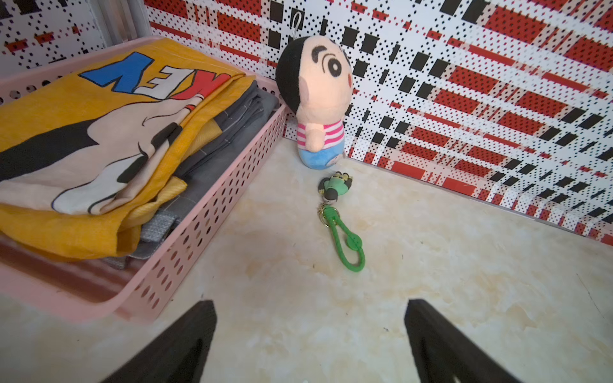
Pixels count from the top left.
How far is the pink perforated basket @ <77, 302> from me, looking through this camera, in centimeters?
12.4cm or so.
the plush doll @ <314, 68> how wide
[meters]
Around 0.085m, I'd say.
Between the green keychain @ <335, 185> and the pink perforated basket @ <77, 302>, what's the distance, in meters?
About 0.275m, straight-line.
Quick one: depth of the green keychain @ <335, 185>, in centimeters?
Its depth is about 32.7cm.
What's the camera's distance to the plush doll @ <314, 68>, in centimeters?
About 25.4cm from the camera.
